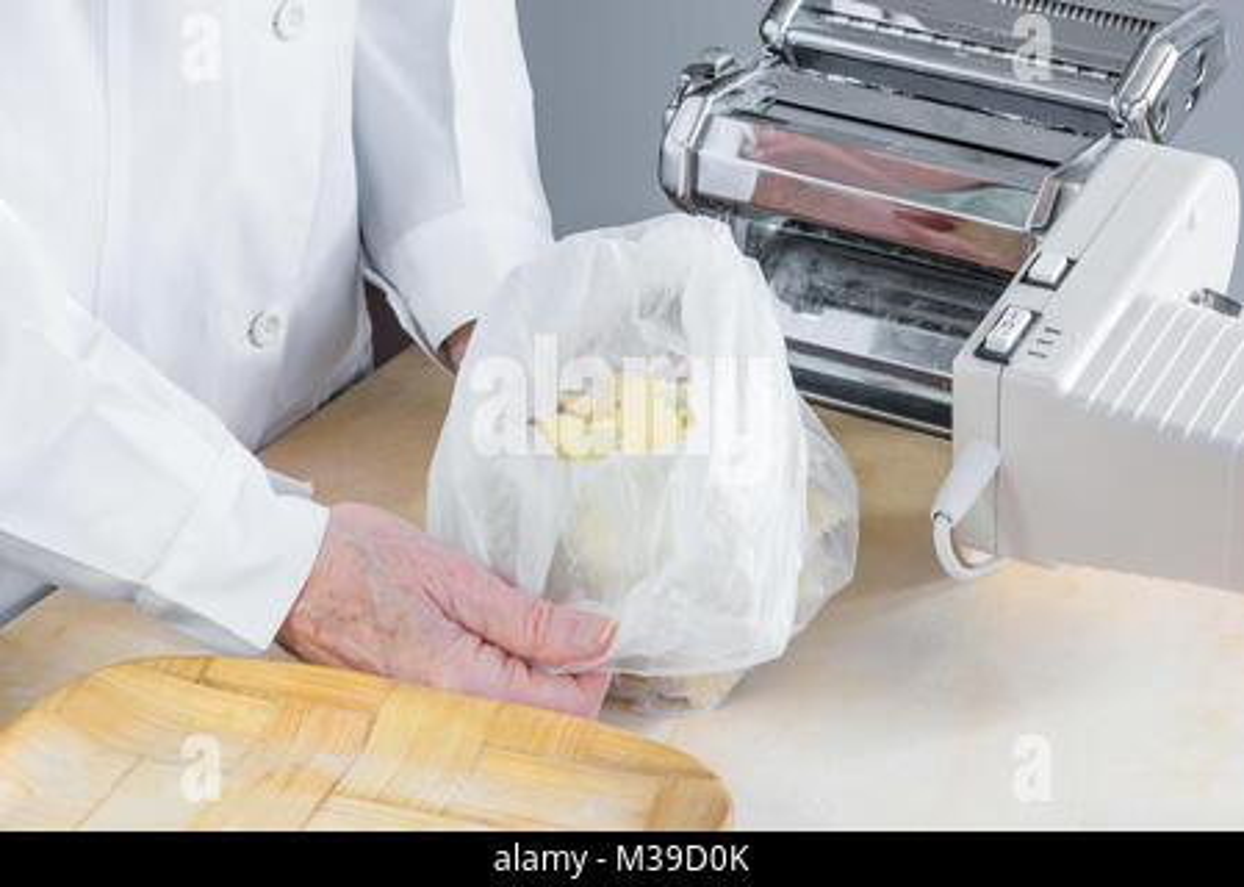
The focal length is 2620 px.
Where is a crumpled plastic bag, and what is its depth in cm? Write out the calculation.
Pixel: (649, 455)
Endpoints: (555, 250), (743, 666)
Apparent size = √((743 − 555)² + (666 − 250)²) = 457 px
Actual size ≈ 24.0 cm
Depth = focal length × actual size / apparent size = 2620 × 24.0 / 457 = 137.6 cm
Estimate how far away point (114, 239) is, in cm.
149.0
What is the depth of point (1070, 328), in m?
1.387
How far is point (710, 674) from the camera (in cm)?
139.0
